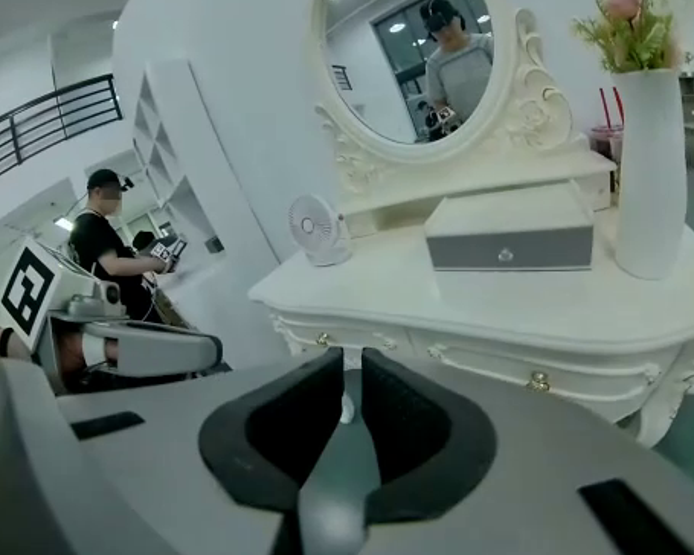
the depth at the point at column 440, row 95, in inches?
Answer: 16.9 in.
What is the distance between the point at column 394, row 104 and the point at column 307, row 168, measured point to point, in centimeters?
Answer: 40.7 cm.
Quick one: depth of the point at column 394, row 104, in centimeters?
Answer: 50.7 cm.
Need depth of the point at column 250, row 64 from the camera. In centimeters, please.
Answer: 62.6 cm.
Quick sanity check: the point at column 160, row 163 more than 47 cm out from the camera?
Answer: Yes.
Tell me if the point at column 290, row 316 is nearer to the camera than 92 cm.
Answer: Yes.
